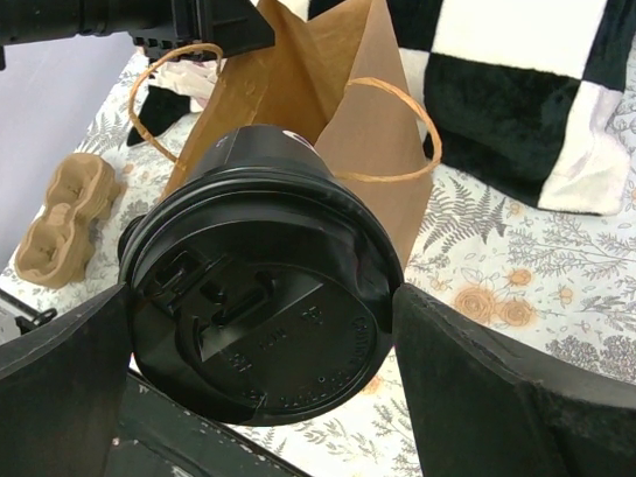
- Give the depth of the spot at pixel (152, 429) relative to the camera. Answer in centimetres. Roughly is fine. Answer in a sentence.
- The range from the camera to the spot at pixel (152, 429) is 62 cm.
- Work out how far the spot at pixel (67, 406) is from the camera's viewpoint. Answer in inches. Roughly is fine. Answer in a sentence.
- The estimated depth of the spot at pixel (67, 406) from the camera is 4 in.
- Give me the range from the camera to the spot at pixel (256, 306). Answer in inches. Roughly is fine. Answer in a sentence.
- Along the camera's viewing axis, the spot at pixel (256, 306) is 5 in out.
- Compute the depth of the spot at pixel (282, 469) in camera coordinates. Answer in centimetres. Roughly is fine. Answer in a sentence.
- From where the picture was taken, the spot at pixel (282, 469) is about 55 cm away.
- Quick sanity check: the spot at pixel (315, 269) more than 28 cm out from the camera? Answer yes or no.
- no
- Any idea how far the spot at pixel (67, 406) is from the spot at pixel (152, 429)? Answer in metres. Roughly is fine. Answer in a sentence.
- The real-world distance between the spot at pixel (67, 406) and the spot at pixel (152, 429) is approximately 0.58 m.
